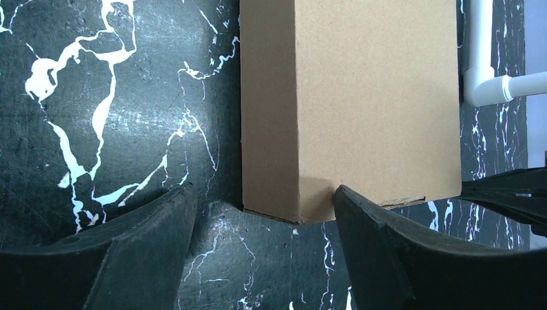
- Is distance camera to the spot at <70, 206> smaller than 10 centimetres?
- No
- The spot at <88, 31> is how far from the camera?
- 14.1 centimetres
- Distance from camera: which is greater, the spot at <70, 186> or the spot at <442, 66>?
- The spot at <442, 66>
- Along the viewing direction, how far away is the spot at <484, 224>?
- 41.9 centimetres
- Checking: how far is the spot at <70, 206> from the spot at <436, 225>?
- 36.7 centimetres
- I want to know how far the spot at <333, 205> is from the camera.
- 15.1 centimetres
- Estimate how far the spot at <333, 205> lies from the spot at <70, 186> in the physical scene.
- 13.4 centimetres
